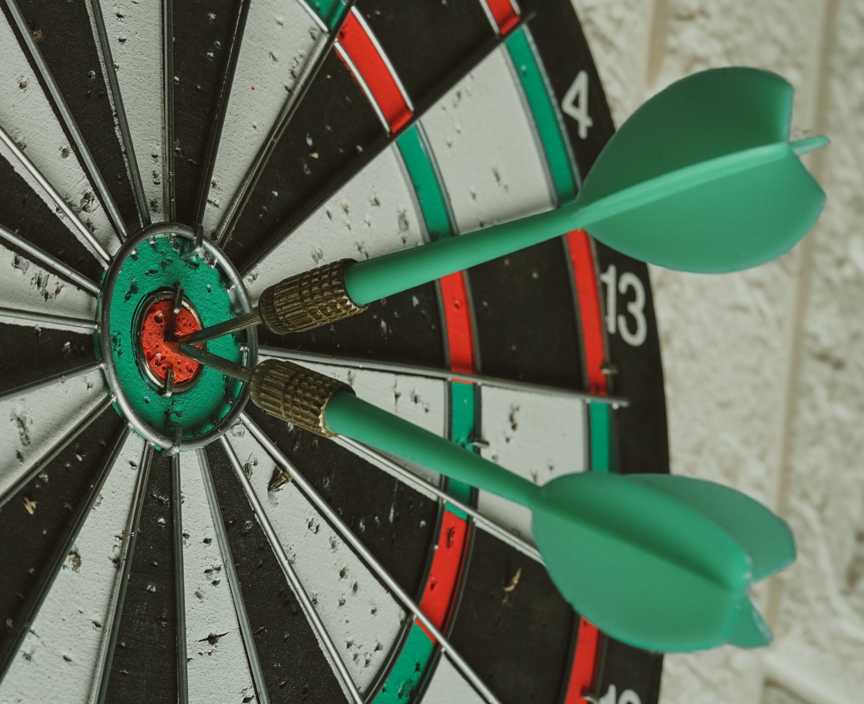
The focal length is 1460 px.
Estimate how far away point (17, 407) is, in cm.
21.6
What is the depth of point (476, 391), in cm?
27.8
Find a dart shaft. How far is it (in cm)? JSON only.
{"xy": [452, 255], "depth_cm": 20.0}
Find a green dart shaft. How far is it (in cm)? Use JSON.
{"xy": [545, 224], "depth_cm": 19.9}
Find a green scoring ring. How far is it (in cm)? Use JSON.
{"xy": [211, 307], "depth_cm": 23.8}
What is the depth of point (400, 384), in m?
0.265
